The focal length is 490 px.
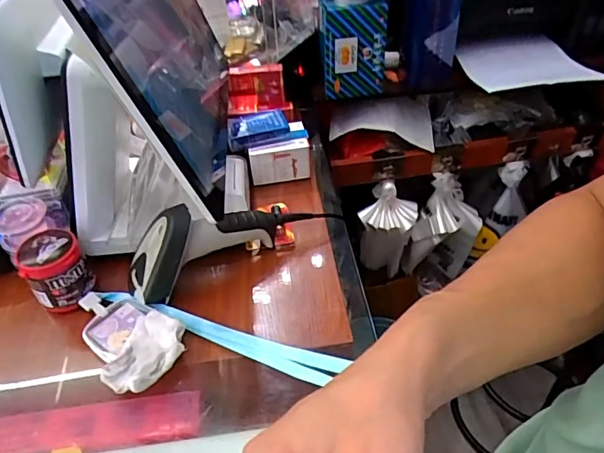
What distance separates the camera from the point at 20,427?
0.516 metres

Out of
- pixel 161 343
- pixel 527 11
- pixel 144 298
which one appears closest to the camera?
pixel 161 343

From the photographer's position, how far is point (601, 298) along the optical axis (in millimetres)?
318

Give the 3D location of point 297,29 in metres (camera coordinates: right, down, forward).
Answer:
(-0.009, -0.392, 0.977)

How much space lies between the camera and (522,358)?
0.311 metres

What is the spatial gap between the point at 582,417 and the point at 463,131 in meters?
0.903

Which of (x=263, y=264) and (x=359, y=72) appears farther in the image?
(x=359, y=72)

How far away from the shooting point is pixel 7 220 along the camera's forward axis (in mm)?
556

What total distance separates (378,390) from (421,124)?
97.7 cm

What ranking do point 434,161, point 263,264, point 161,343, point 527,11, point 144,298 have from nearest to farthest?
point 161,343, point 144,298, point 263,264, point 527,11, point 434,161

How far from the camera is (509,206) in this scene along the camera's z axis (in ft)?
3.706

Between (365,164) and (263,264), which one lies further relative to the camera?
(365,164)

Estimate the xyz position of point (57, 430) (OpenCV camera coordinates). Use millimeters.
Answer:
(-254, 212, 513)

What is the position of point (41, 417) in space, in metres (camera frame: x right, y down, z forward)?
(-0.277, 0.204, 0.526)

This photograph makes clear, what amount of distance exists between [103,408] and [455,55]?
2.764ft

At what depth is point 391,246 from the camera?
3.719 ft

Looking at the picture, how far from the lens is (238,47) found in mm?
821

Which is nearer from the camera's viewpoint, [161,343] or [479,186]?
[161,343]

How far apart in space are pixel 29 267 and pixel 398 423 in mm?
454

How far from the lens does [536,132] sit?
106.1 cm

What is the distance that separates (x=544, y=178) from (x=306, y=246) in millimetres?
807

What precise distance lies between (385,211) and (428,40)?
1.191ft

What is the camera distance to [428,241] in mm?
1169
